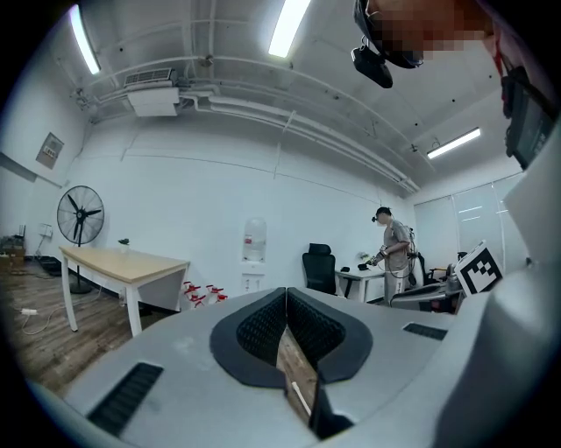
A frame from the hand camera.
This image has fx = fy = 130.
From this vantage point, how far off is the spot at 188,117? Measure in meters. About 1.54 m
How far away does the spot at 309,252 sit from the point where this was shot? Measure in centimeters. About 175 cm
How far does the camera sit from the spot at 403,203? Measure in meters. About 3.03 m
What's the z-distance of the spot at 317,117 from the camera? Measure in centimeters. About 216 cm
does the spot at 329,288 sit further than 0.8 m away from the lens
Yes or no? Yes
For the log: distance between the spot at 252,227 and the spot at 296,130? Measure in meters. About 1.53 m
